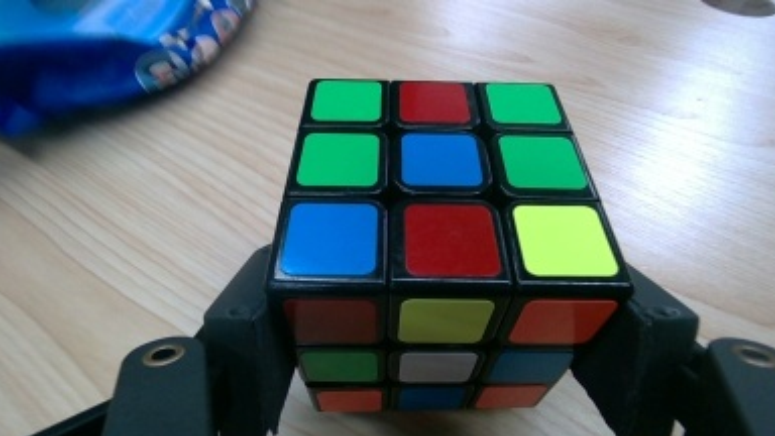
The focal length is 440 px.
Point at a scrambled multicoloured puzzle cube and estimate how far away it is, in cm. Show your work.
Position in the image: (449, 273)
Edges: (273, 245), (616, 245)
Size in the image = 616 - 273 = 343 px
Real size: about 5.1 cm
Distance = focal length * real size / size in the image = 440 * 5.1 / 343 = 6.5 cm
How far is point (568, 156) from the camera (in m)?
0.076
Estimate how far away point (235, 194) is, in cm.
16.4
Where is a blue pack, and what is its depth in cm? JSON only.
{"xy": [65, 55], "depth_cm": 16.3}
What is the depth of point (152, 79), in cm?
18.5
